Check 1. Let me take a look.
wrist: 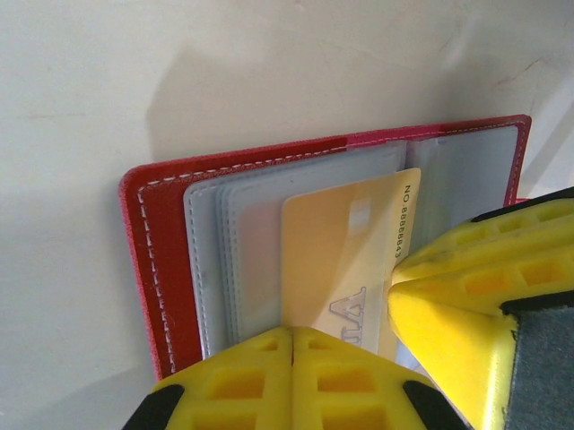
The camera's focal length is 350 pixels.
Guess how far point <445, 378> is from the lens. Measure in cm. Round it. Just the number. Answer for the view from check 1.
9
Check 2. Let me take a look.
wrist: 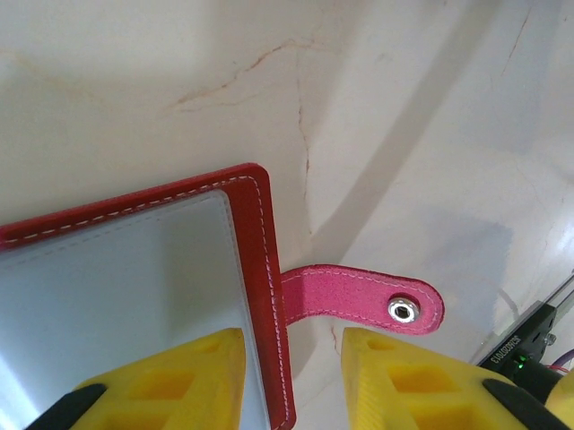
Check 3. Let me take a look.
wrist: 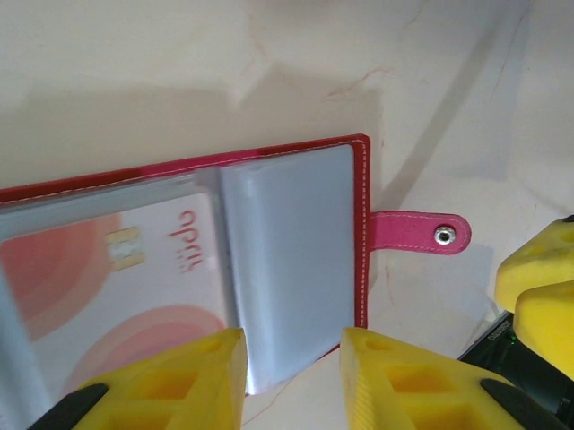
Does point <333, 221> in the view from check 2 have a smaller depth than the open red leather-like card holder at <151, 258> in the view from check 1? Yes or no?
No
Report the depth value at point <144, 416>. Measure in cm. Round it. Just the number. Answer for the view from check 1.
6
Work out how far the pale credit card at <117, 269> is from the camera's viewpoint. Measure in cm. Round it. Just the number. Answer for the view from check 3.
10
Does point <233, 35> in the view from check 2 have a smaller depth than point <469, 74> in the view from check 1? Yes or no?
Yes
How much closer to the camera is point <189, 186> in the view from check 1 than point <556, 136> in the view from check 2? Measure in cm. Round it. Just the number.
16
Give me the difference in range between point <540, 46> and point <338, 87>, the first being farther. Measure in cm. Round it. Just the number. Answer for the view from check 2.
7
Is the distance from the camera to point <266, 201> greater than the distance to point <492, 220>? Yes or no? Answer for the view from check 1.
No
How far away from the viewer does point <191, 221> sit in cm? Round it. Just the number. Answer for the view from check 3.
11
